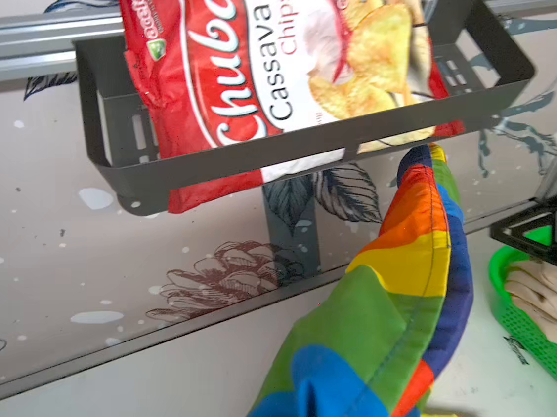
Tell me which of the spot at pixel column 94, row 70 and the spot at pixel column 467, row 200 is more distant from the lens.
the spot at pixel column 467, row 200
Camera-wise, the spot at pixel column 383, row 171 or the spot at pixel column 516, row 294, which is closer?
the spot at pixel column 516, row 294
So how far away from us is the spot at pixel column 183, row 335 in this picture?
around 0.579 m
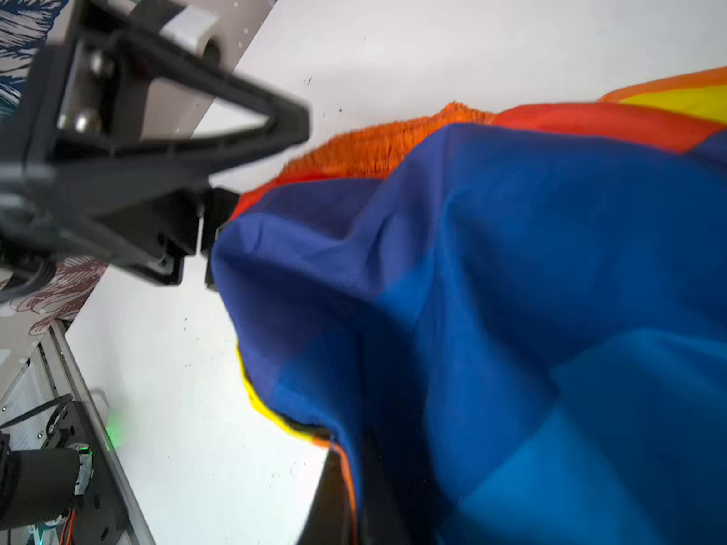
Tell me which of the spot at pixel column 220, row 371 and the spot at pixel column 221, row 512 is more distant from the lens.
the spot at pixel column 220, row 371
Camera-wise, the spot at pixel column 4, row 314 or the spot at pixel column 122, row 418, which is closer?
the spot at pixel column 122, row 418
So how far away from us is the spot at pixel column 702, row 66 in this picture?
around 0.210 m
